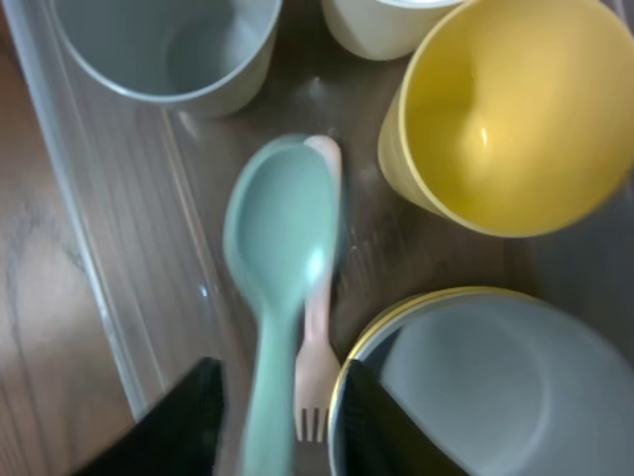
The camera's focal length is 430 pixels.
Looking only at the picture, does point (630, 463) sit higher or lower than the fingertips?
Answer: Lower.
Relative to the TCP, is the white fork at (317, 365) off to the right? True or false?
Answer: True.
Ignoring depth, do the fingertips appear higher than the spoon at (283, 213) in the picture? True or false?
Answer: False.
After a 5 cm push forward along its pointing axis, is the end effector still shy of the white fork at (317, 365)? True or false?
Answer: True.
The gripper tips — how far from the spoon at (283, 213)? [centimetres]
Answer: 13.6
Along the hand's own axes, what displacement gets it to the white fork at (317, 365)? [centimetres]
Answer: 2.0 to the right, 8.0 down, 10.1 forward
